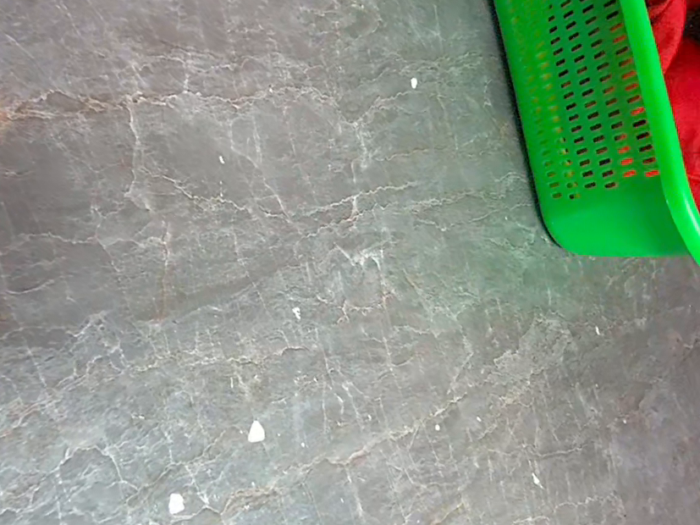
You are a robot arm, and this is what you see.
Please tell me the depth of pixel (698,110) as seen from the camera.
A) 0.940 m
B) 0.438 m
B
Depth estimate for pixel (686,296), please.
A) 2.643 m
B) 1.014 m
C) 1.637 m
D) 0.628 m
D
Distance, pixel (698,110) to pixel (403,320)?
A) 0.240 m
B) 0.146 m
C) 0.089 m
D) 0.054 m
A
